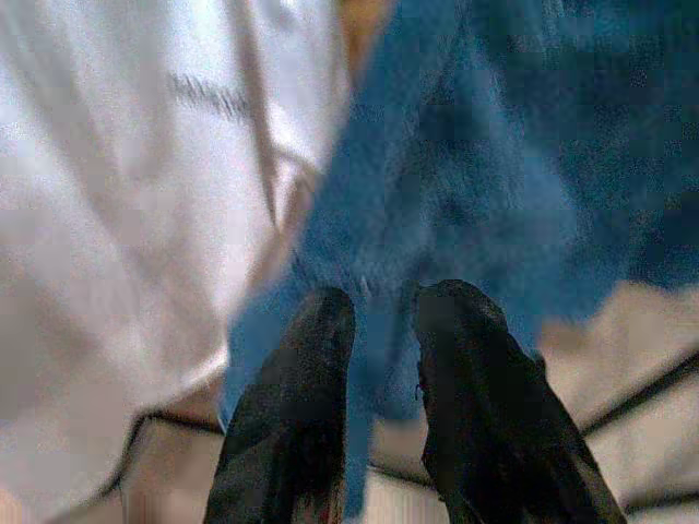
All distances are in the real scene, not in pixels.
> Quick check: how far is pixel (454, 286) from pixel (370, 235)?
0.029 m.
> distance pixel (494, 377) and pixel (335, 230)
0.056 m.
> Work out how far pixel (487, 353) is from the camera's viewpoint.
0.070 m.
> Looking at this photo, what's the depth of pixel (494, 377)?
0.066 m.
